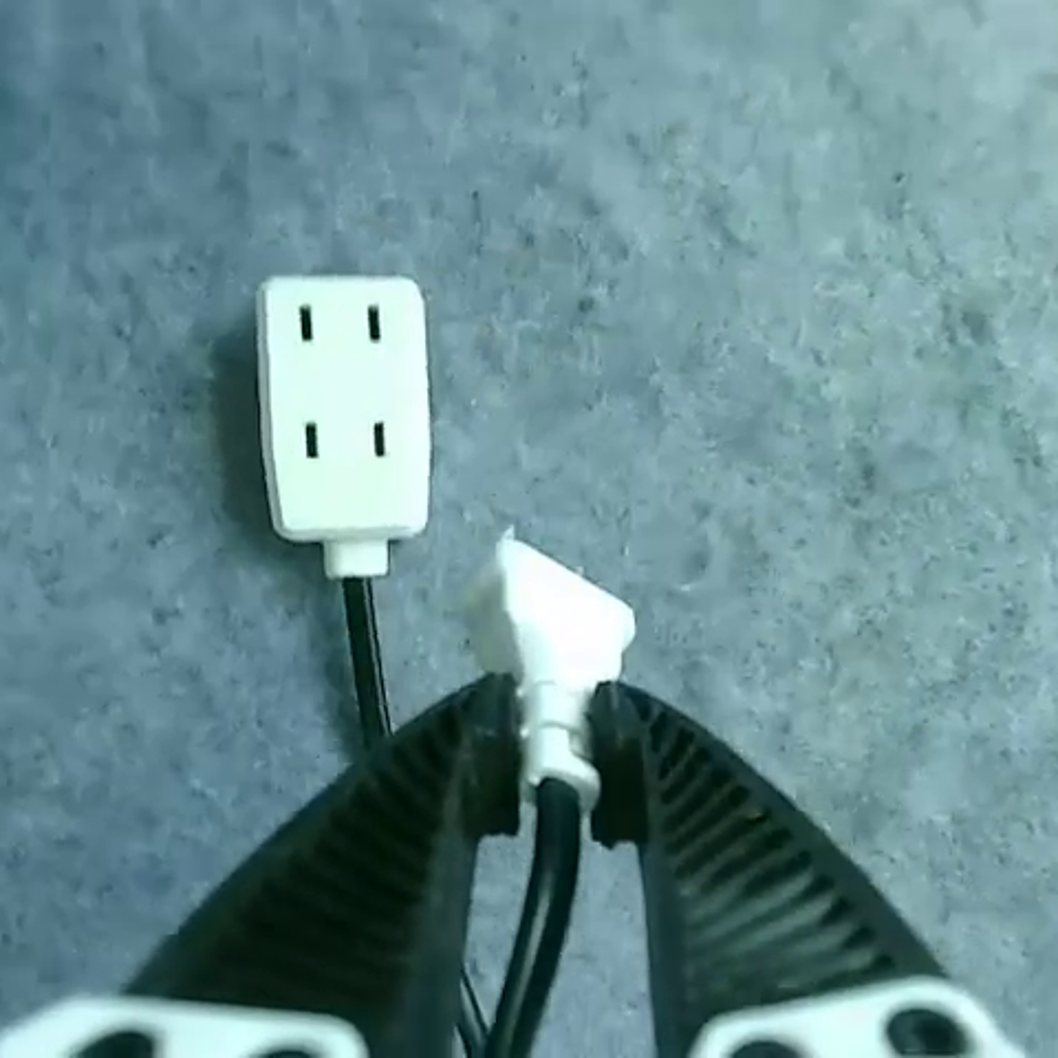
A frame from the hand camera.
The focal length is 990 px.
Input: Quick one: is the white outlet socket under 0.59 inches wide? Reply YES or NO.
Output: NO
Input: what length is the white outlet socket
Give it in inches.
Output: 1.9 inches
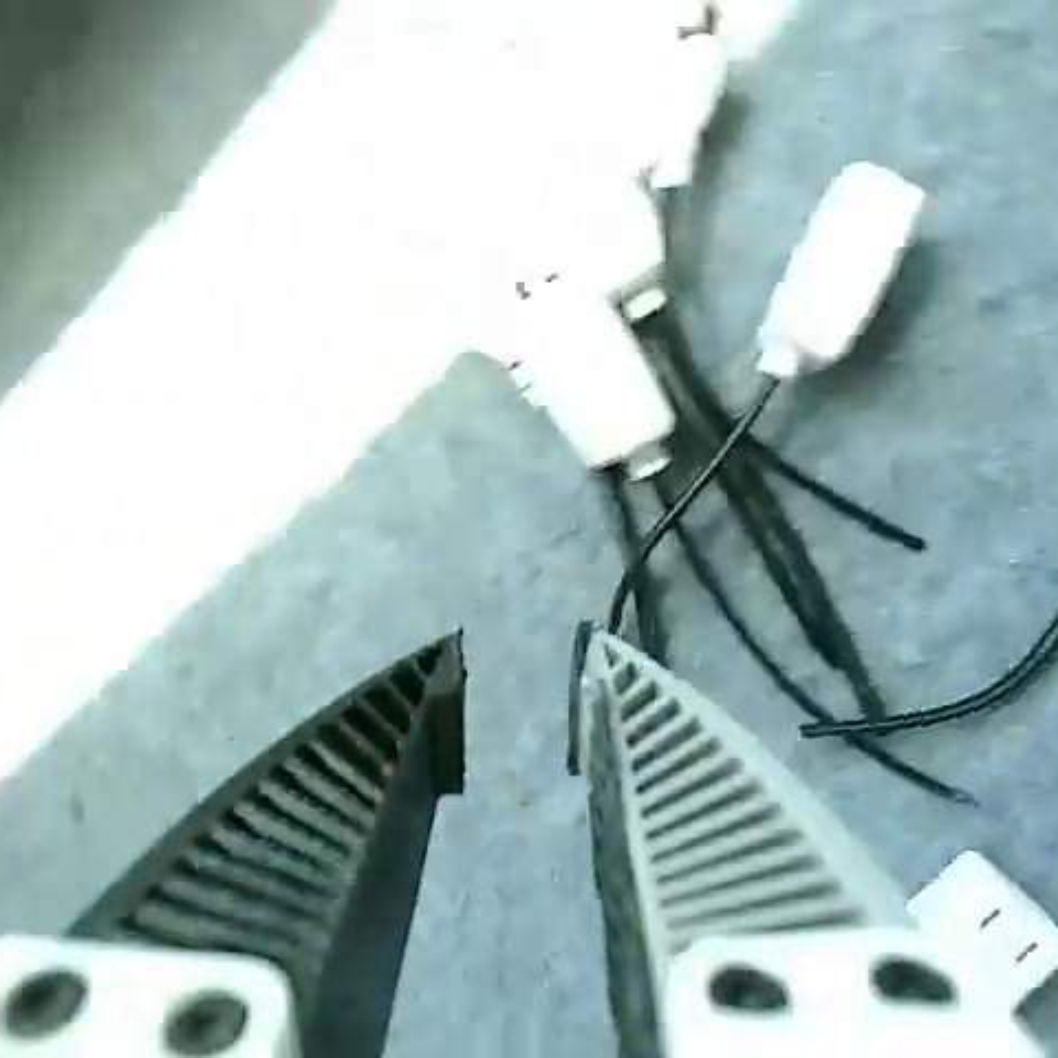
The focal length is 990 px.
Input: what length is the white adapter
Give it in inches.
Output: 2.2 inches
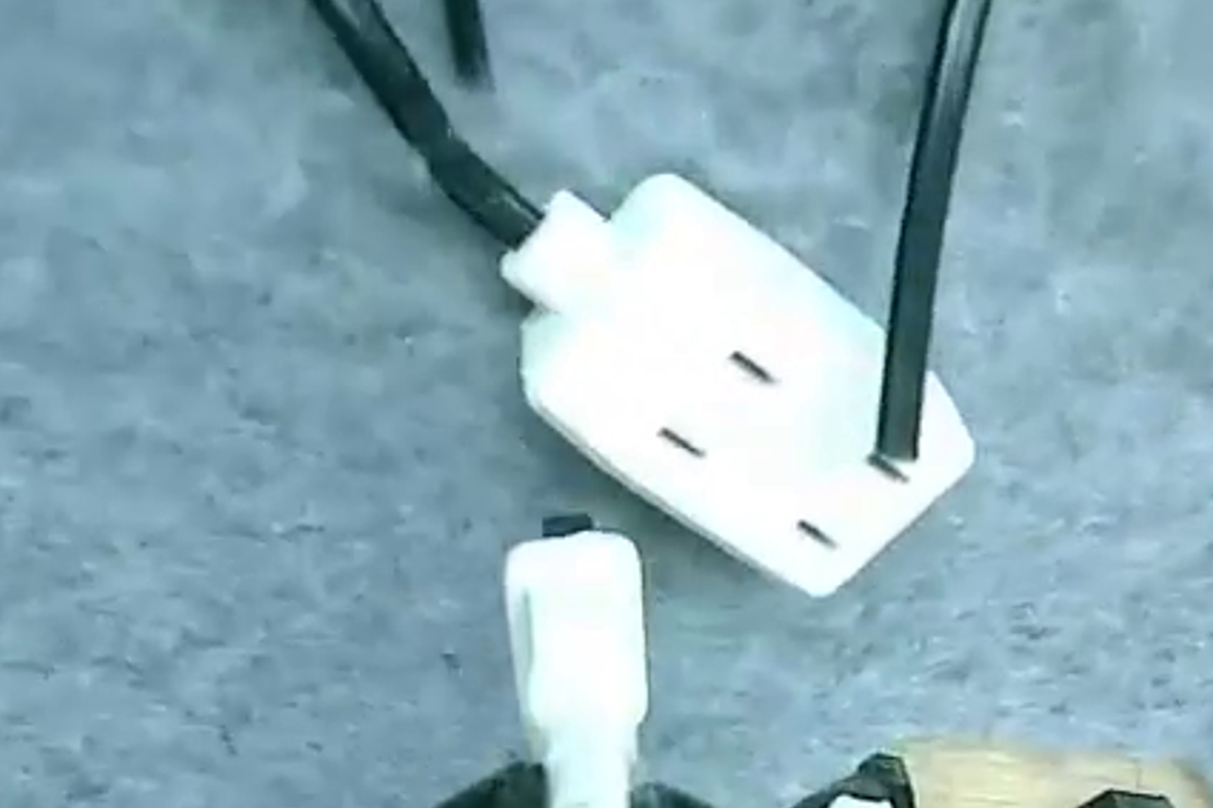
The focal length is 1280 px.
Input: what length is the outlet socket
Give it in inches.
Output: 2.1 inches
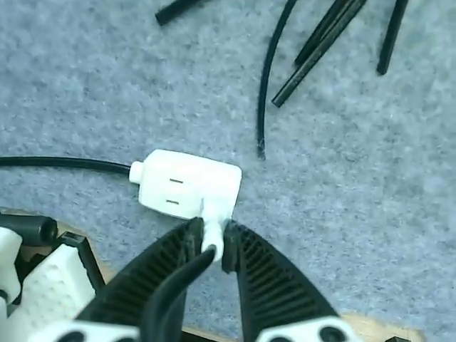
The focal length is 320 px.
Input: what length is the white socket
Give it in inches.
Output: 2.3 inches
